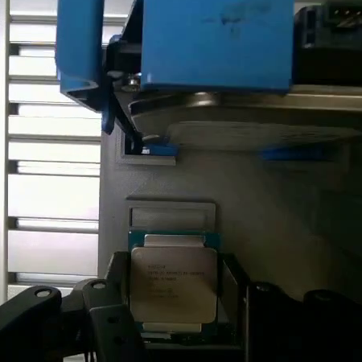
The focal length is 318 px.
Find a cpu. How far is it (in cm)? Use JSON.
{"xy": [173, 286], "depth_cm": 14.0}
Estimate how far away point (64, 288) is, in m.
0.223
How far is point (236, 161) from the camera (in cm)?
20.6
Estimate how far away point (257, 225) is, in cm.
20.8
